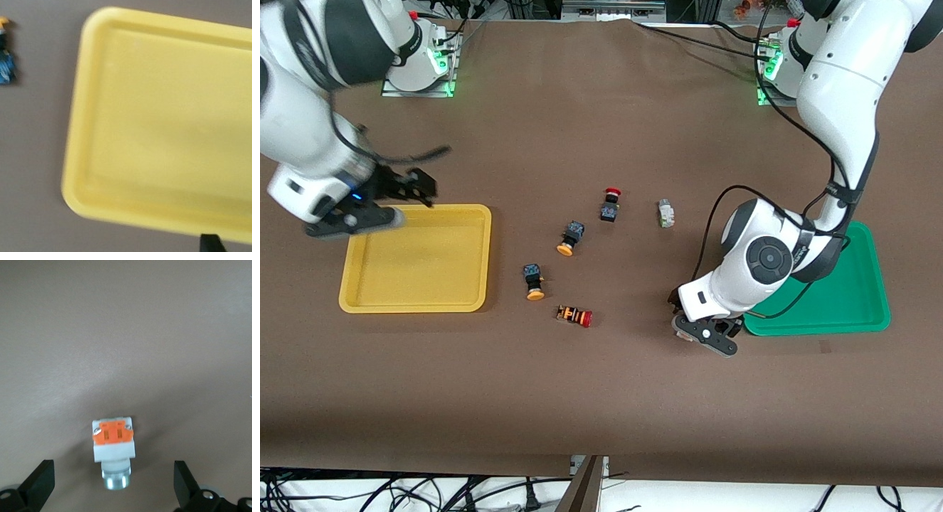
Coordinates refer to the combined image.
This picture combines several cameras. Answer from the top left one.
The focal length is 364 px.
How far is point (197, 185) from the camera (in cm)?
48.5
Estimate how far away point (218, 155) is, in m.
0.475
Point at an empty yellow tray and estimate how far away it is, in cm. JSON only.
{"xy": [216, 34], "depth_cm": 42.6}
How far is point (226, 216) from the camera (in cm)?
48.9
